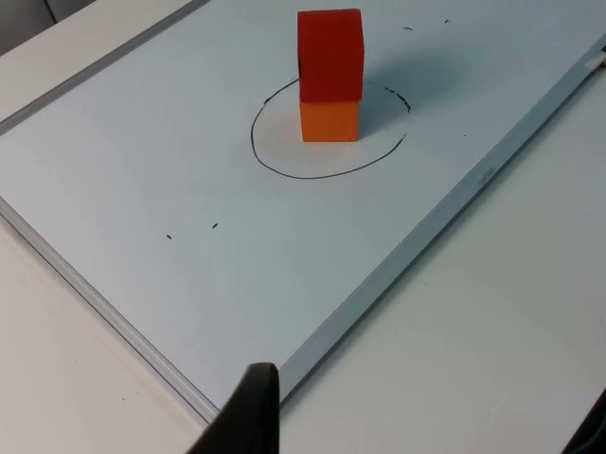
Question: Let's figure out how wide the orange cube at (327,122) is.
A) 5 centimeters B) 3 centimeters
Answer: A) 5 centimeters

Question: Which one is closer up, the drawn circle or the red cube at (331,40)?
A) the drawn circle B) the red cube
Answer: B) the red cube

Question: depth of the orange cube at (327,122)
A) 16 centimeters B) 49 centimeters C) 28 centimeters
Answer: B) 49 centimeters

